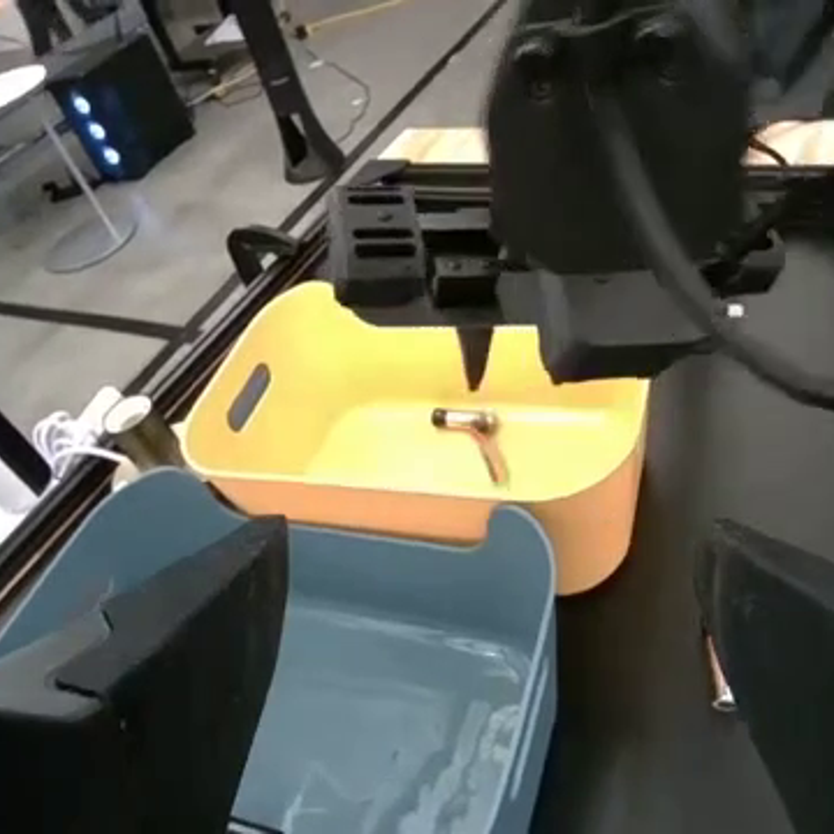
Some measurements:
the blue bin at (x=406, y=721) forward distance from tips along the gripper's pointing direction: 10 inches
fingertip centering move for the blue bin: left: 1 inch, down: 10 inches
